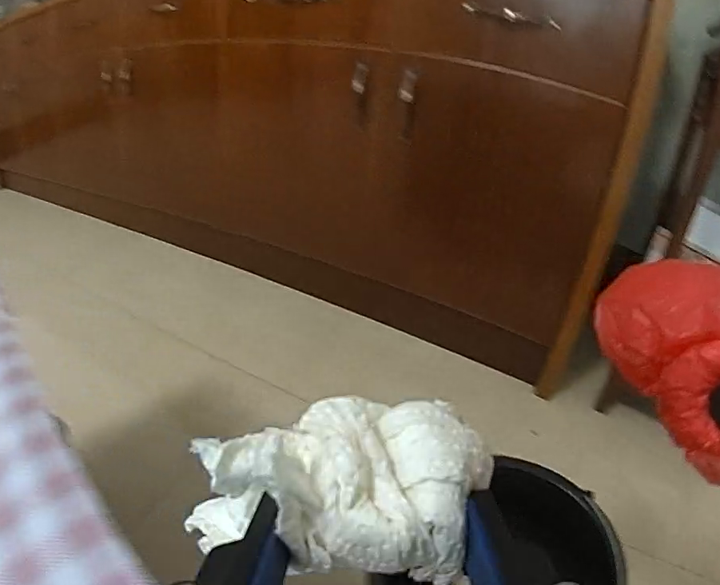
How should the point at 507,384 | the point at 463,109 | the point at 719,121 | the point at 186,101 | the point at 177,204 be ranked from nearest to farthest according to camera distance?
the point at 719,121, the point at 463,109, the point at 507,384, the point at 186,101, the point at 177,204

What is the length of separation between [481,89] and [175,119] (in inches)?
27.90

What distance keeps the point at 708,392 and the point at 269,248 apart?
3.304ft

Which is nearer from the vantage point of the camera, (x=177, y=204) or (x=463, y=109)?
(x=463, y=109)

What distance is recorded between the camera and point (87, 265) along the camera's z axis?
3.896ft

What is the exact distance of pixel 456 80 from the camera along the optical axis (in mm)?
712

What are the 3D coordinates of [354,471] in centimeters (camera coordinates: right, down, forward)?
(-0.1, 3.9, 10.2)

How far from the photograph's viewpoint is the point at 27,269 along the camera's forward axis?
1.17 metres

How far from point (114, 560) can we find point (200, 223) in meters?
1.12

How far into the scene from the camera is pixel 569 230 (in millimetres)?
726

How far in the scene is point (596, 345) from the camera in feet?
3.41

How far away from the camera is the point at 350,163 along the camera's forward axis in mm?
881

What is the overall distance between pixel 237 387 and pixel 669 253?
2.529 feet

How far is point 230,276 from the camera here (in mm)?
1154

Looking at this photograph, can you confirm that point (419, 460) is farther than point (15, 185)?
No

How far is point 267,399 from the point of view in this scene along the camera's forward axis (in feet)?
2.70

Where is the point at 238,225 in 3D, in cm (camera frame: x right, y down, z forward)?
(-27.8, -15.9, 110.0)

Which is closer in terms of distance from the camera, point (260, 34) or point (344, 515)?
point (344, 515)

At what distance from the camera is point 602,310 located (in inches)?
7.47

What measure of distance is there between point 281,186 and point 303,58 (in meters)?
0.27

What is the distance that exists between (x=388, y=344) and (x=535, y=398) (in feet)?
1.02

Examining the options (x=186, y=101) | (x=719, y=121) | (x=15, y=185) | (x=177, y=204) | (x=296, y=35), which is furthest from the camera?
(x=15, y=185)

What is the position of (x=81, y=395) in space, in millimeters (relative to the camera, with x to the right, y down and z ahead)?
(-525, 173, 794)
